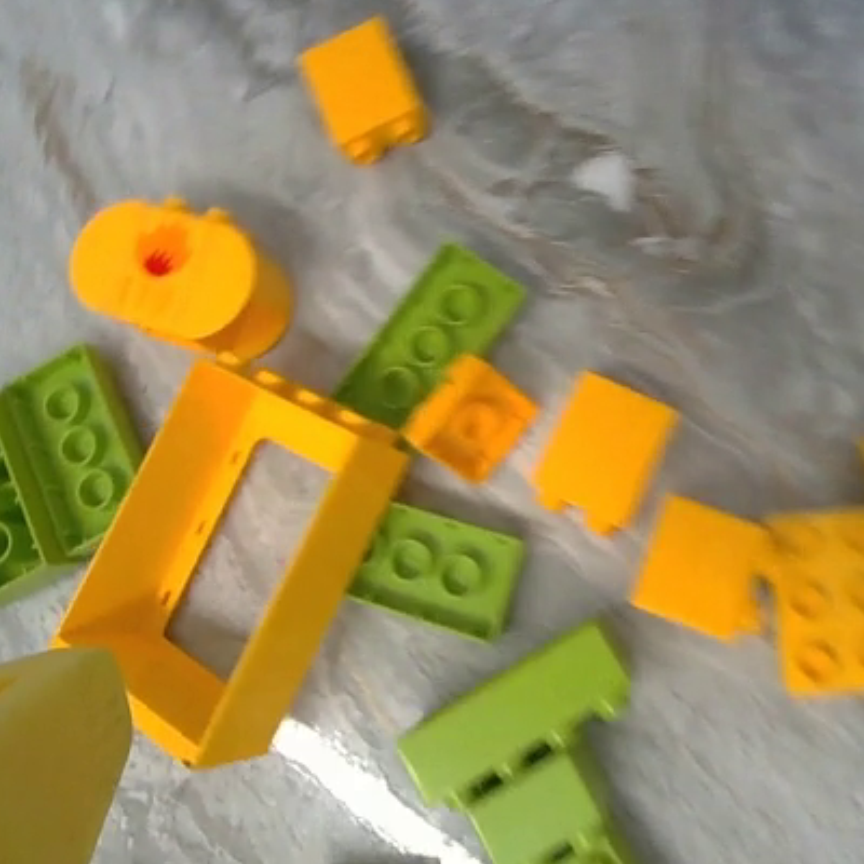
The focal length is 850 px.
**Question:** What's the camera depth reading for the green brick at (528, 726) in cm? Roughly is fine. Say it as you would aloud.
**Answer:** twenty-two centimetres

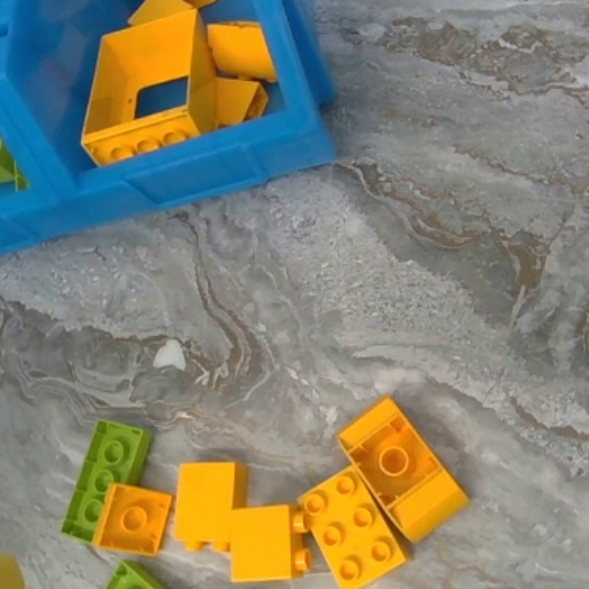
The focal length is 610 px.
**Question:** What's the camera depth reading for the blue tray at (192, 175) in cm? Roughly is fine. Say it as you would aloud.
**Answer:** thirty-three centimetres

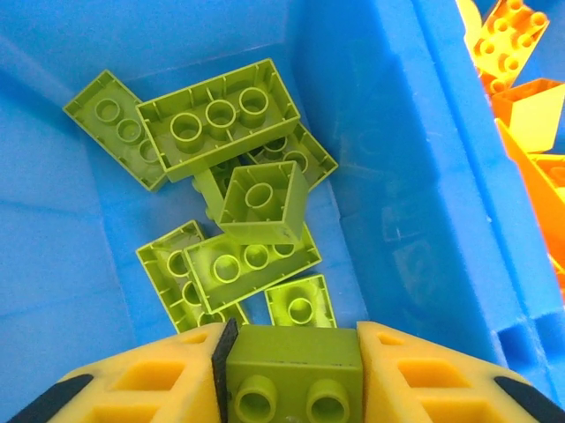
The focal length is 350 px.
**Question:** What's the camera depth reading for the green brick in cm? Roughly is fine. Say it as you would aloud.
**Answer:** seven centimetres

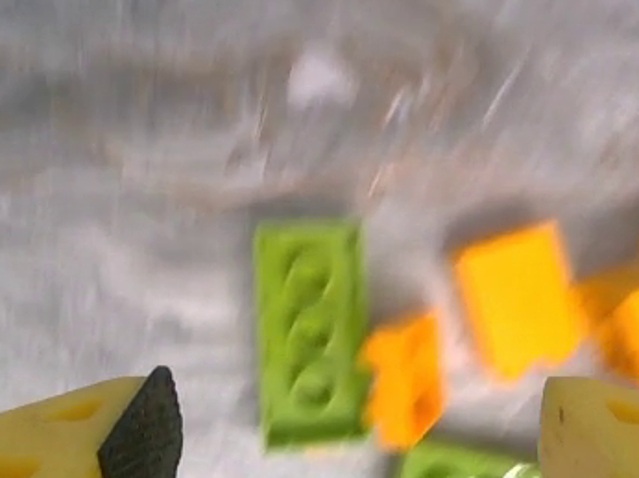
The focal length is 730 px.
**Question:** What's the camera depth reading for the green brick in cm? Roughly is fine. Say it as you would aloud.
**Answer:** twenty-one centimetres

